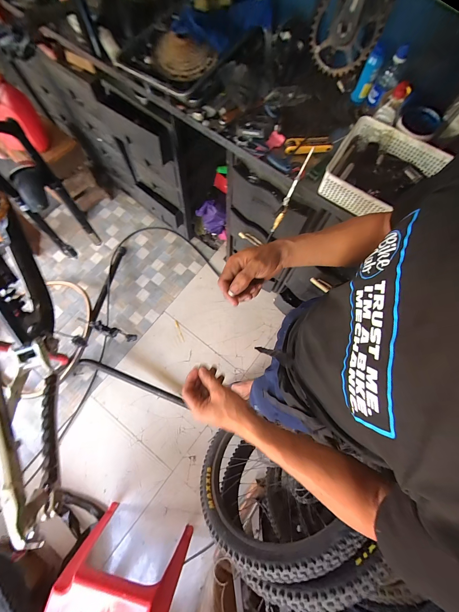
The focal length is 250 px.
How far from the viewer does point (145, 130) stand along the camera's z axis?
967 millimetres

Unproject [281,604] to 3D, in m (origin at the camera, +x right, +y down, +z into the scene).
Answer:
(0.140, 0.809, 0.680)

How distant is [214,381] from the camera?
0.437 meters

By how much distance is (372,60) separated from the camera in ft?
2.181

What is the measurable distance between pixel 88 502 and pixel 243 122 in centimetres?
174.2

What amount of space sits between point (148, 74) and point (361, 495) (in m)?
1.099

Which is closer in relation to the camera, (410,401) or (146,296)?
(410,401)

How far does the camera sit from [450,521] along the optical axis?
0.585 feet

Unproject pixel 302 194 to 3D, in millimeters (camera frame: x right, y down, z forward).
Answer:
(217, -330, 746)

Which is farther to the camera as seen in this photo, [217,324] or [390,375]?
[217,324]

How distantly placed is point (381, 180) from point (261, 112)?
414 millimetres

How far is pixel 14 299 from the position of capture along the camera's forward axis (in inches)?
25.46

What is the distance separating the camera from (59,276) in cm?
155.6

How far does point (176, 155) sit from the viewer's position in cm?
102.9

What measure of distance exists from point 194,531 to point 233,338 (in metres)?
0.946

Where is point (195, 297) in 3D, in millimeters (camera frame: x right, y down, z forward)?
(-202, -51, 1504)

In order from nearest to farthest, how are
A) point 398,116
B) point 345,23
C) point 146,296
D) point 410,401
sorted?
point 410,401
point 345,23
point 398,116
point 146,296

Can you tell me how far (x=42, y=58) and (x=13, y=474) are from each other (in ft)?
4.893

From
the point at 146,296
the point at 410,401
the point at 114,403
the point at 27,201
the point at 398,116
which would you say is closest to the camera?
the point at 410,401

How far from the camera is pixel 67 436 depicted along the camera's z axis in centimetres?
131.0

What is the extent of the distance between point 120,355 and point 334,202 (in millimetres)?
1308

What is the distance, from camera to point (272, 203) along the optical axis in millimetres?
811

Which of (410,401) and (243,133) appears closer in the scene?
(410,401)
